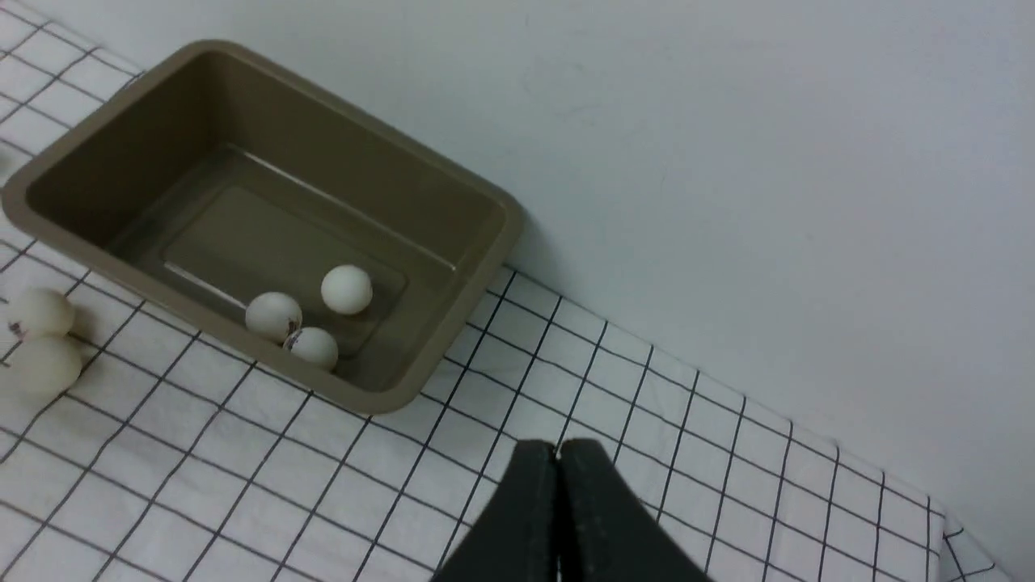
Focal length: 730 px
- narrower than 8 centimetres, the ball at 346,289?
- yes
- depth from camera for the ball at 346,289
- about 57.0 centimetres
